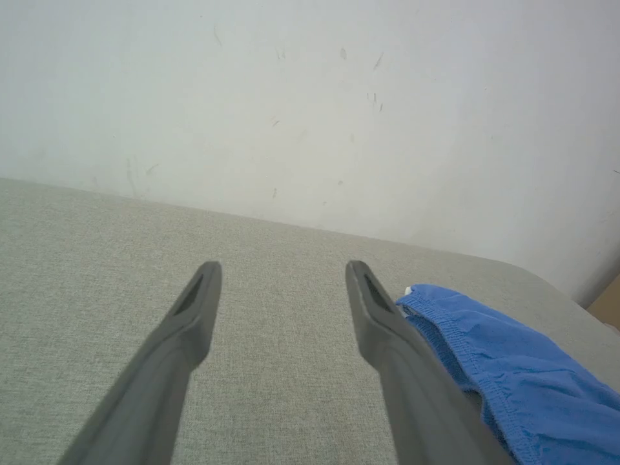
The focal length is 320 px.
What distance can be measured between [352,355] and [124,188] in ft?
1.679

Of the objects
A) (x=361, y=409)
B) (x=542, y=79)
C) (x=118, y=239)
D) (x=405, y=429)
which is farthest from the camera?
(x=542, y=79)

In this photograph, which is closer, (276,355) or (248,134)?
(276,355)

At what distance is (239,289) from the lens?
11.76 inches

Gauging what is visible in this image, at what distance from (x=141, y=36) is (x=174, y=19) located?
5.6cm

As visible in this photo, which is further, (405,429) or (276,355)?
(276,355)

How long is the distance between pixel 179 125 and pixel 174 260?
311mm

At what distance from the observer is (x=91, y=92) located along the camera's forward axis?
47.3 centimetres

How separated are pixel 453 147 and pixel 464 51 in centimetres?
17.3

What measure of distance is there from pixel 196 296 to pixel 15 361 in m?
0.195

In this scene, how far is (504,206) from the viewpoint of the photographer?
2.474 ft

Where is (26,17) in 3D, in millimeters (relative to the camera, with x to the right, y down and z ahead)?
(-402, -305, 405)

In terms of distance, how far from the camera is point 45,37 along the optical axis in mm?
423

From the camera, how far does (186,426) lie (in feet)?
0.612

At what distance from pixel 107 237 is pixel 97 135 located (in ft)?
0.957

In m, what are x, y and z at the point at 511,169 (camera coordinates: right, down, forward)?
(0.437, -0.137, 0.701)

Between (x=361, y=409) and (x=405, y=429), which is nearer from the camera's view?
(x=405, y=429)

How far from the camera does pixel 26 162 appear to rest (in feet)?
1.667

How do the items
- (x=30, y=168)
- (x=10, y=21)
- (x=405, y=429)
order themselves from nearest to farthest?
1. (x=405, y=429)
2. (x=10, y=21)
3. (x=30, y=168)

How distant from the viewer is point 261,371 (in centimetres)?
23.0

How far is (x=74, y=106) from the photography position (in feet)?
1.571

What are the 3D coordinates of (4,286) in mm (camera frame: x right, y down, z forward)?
(-237, 42, 231)

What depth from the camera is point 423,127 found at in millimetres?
611
